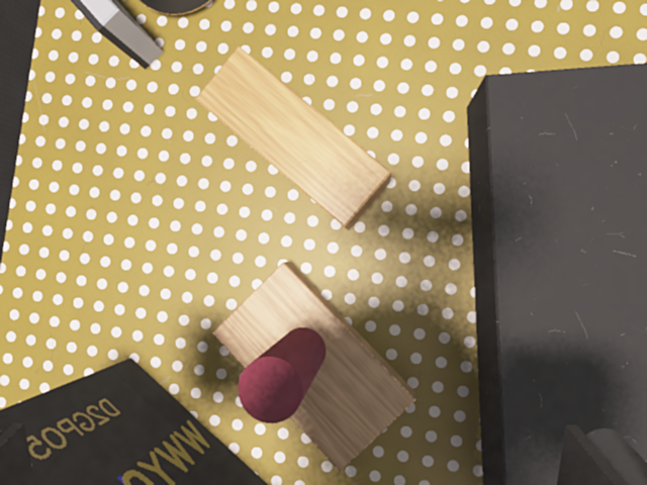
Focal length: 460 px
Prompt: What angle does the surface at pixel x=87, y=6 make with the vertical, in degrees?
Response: 89

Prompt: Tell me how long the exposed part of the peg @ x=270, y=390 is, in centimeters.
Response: 6.0

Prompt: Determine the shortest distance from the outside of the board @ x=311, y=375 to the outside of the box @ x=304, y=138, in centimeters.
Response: 2.9

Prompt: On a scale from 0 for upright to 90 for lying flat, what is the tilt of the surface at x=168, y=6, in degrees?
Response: 0

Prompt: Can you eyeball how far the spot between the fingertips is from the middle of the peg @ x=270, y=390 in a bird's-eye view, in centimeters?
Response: 1.6

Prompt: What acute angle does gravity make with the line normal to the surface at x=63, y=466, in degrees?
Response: 90

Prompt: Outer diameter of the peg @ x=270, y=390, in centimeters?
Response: 2.0

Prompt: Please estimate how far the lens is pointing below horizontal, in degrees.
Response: 83

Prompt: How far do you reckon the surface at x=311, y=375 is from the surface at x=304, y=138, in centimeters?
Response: 9.4

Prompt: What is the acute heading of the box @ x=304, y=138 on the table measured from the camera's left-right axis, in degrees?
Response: 41

